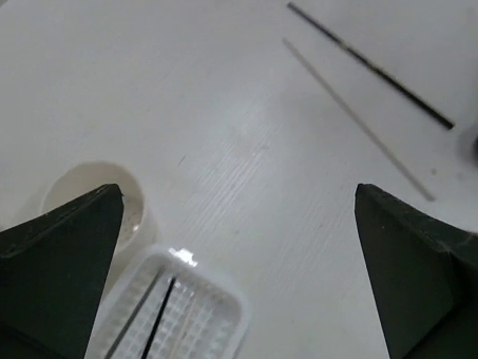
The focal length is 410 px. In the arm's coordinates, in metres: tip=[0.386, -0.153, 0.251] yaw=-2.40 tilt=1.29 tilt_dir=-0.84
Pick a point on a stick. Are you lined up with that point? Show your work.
Stick: pixel (307, 65)
Going straight down, the gripper lands at: (233, 269)
Gap right in the image ≈ 0.078 m
Gap up in the image ≈ 0.214 m
Image right, in the arm's axes = (cos(yaw), sin(yaw)) = (cos(-2.40), sin(-2.40)) = (-0.737, -0.675)
Image up, in the arm's axes = (-sin(yaw), cos(yaw)) = (0.675, -0.737)
Move = gap right × image right + gap up × image up = 0.078 × (-0.737, -0.675) + 0.214 × (0.675, -0.737) = (0.087, -0.210) m
Goal = tip + move = (0.386, -0.153) + (0.087, -0.210) = (0.473, -0.363) m
Length of the move = √(0.087² + (-0.210)²) = 0.227 m
Lined up (within 0.02 m)? 0.227 ≥ 0.02, so no
